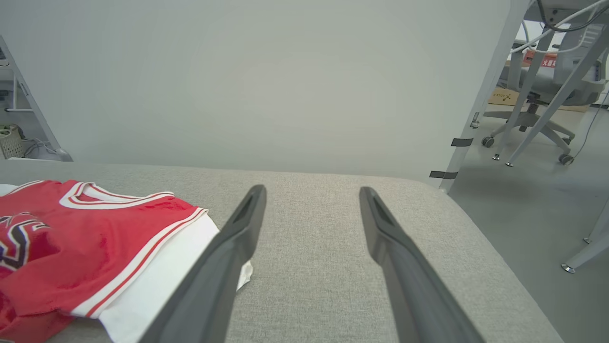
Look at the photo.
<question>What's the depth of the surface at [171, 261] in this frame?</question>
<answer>0.245 m</answer>
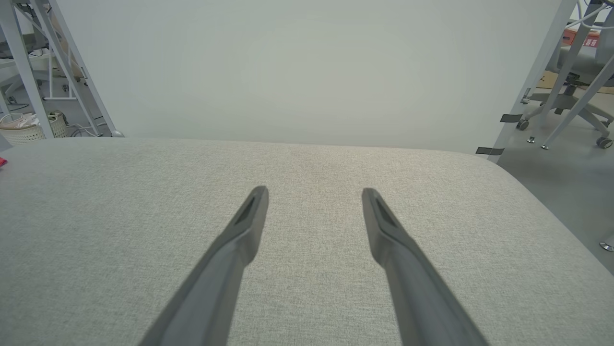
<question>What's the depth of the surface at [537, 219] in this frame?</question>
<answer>0.314 m</answer>
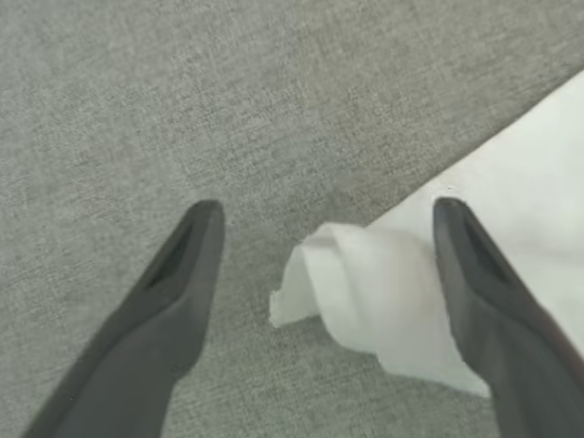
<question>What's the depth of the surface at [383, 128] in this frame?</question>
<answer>0.132 m</answer>
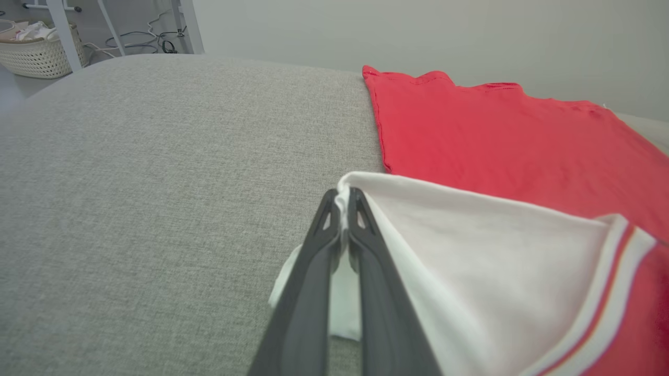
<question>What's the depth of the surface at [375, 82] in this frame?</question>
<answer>0.300 m</answer>
